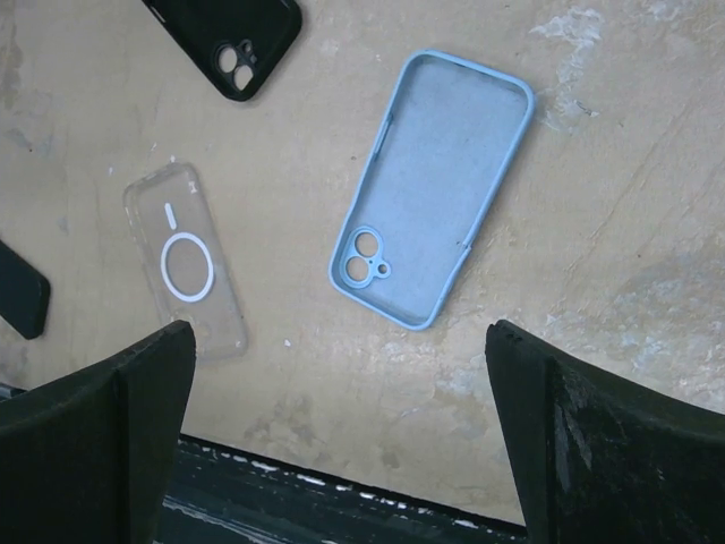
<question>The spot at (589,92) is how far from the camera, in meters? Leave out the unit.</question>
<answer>0.250</answer>
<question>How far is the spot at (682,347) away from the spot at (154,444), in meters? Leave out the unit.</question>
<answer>0.251</answer>
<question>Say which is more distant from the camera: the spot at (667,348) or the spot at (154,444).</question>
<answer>spot at (667,348)</answer>
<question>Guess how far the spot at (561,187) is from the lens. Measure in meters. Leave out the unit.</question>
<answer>0.262</answer>
